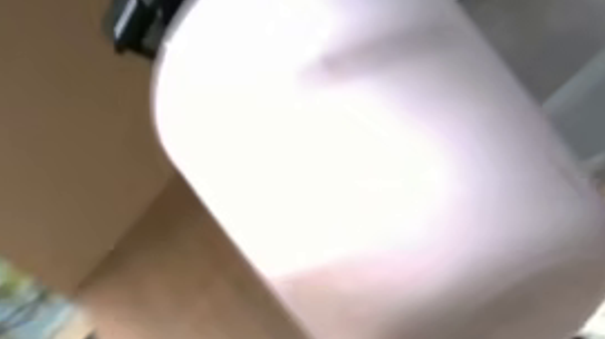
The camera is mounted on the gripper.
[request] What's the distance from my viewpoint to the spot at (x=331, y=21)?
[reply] The z-distance from the camera to the spot at (x=331, y=21) is 164mm.
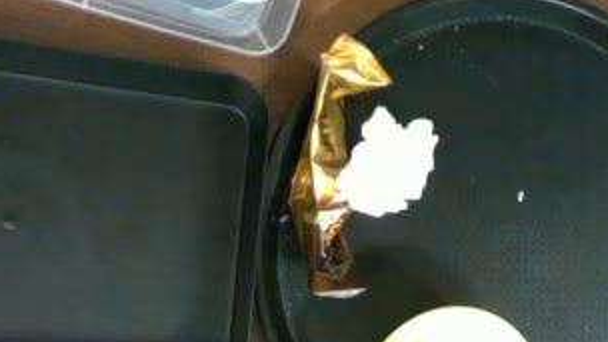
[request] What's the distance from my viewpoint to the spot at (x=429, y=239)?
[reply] The z-distance from the camera to the spot at (x=429, y=239) is 430mm.
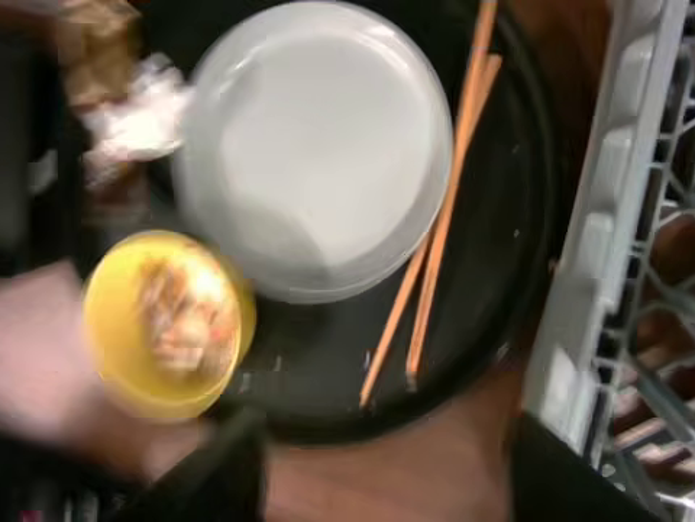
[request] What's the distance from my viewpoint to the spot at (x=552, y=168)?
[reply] The z-distance from the camera to the spot at (x=552, y=168) is 278mm.
